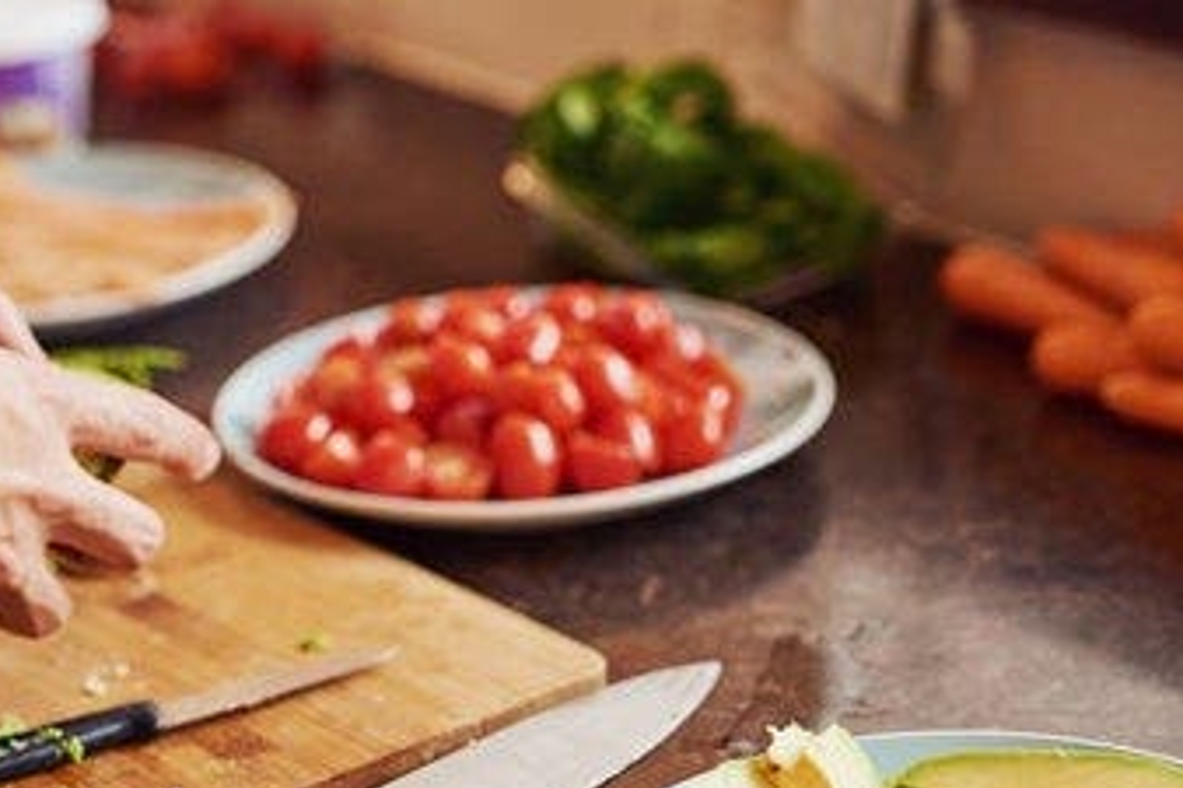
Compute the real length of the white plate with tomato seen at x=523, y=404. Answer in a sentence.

I'd guess 0.21 meters.

